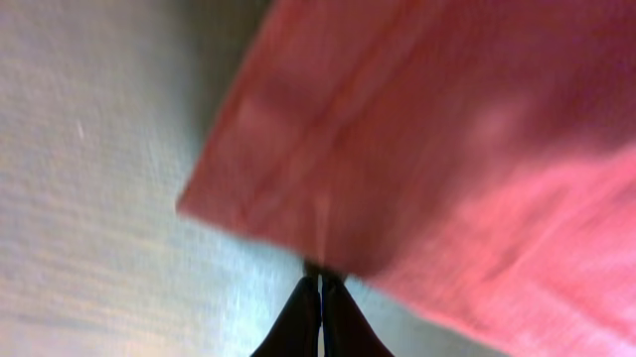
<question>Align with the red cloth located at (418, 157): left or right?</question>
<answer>right</answer>
